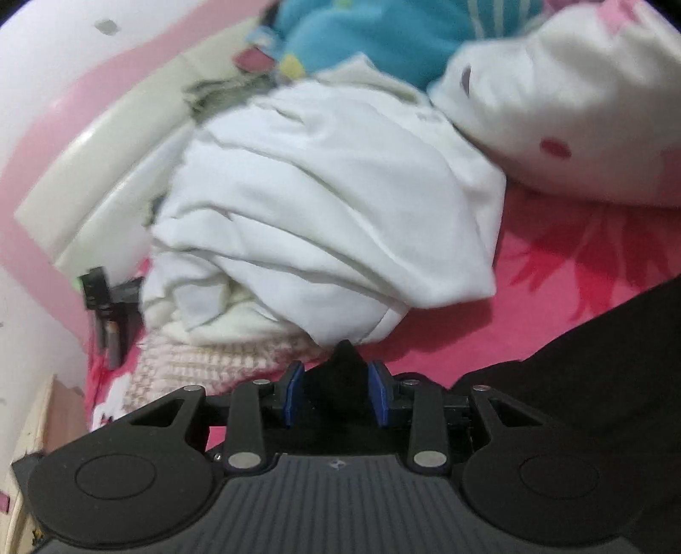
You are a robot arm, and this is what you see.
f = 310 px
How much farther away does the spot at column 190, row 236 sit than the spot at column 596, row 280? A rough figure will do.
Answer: Approx. 8 cm
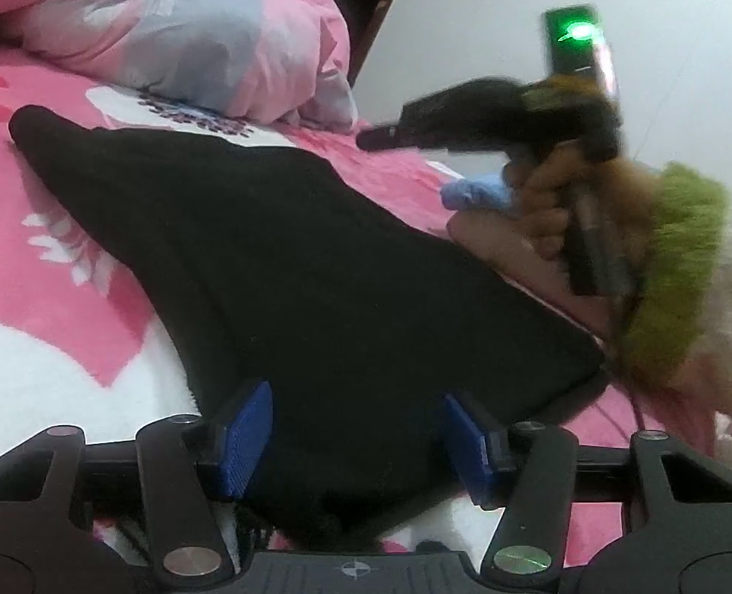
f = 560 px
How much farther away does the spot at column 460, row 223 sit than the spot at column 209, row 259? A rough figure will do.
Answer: Approx. 25 cm
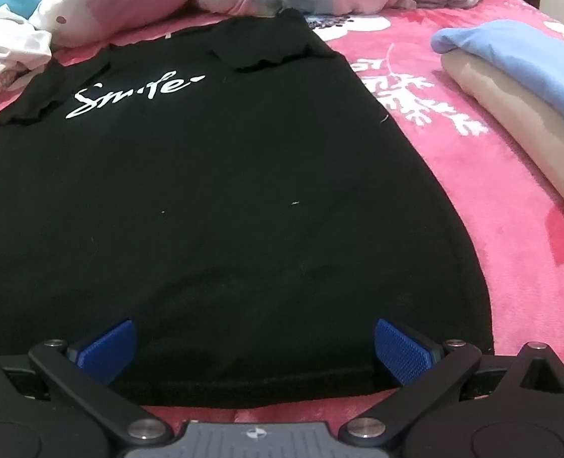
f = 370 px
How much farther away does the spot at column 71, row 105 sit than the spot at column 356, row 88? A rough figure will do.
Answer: Approx. 7 cm
